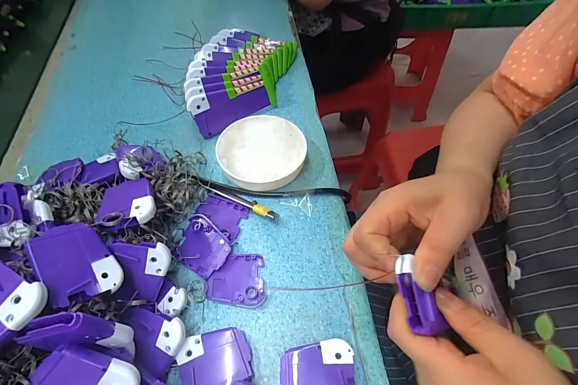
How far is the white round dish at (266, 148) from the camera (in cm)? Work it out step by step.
Edges: (215, 152), (307, 152)
True size ≈ 11.3 cm
Size in the image = 307 - 215 = 92 px
Focal length ≈ 290 px
Depth = focal length * true size / size in the image = 290 * 11.3 / 92 = 35.6 cm
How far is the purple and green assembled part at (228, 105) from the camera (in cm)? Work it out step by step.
Edges: (193, 118), (271, 77)
True size ≈ 12.2 cm
Size in the image = sqrt((271 - 193)^2 + (118 - 77)^2) = 88 px
Depth = focal length * true size / size in the image = 290 * 12.2 / 88 = 40.2 cm
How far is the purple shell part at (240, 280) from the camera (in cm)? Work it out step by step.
Edges: (206, 280), (264, 281)
True size ≈ 5.9 cm
Size in the image = sqrt((264 - 206)^2 + (281 - 280)^2) = 58 px
Depth = focal length * true size / size in the image = 290 * 5.9 / 58 = 29.5 cm
